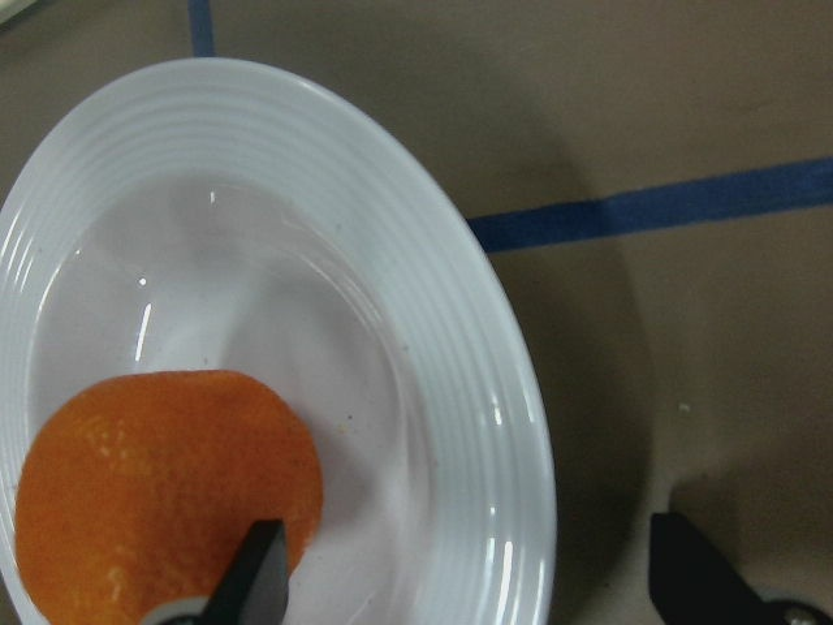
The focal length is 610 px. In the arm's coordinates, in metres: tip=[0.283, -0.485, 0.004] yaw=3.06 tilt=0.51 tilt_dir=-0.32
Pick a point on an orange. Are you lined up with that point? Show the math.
Orange: at (149, 478)
Going straight down, the gripper lands at: (463, 530)
Error right in the picture ~ -0.050 m
Error up in the picture ~ 0.023 m
Picture right, in the arm's axes = (cos(yaw), sin(yaw)) = (cos(3.06), sin(3.06)) = (-0.997, 0.082)
Picture up, in the arm's axes = (-sin(yaw), cos(yaw)) = (-0.082, -0.997)
Move = error right * picture right + error up * picture up = -0.050 * (-0.997, 0.082) + 0.023 * (-0.082, -0.997) = (0.048, -0.027) m
Target = tip + move = (0.283, -0.485) + (0.048, -0.027) = (0.331, -0.512) m
Length of the move = sqrt(0.048**2 + (-0.027)**2) = 0.055 m
Lined up (within 0.02 m)? 0.055 >= 0.02, so no
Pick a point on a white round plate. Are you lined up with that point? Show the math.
White round plate: at (215, 215)
Going straight down, the gripper lands at: (463, 530)
Error right in the picture ~ -0.070 m
Error up in the picture ~ 0.089 m
Picture right, in the arm's axes = (cos(yaw), sin(yaw)) = (cos(3.06), sin(3.06)) = (-0.997, 0.082)
Picture up, in the arm's axes = (-sin(yaw), cos(yaw)) = (-0.082, -0.997)
Move = error right * picture right + error up * picture up = -0.070 * (-0.997, 0.082) + 0.089 * (-0.082, -0.997) = (0.062, -0.094) m
Target = tip + move = (0.283, -0.485) + (0.062, -0.094) = (0.345, -0.579) m
Length of the move = sqrt(0.062**2 + (-0.094)**2) = 0.113 m
Lined up (within 0.02 m)? 0.113 >= 0.02, so no
